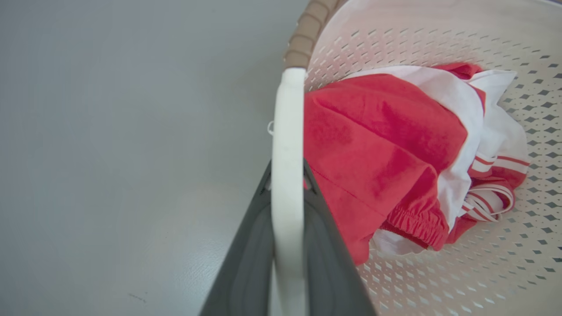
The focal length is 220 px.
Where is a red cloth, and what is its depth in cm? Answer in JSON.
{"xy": [377, 157], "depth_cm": 14.5}
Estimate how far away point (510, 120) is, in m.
0.206
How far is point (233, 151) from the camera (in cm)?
21.0
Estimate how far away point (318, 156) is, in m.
0.143
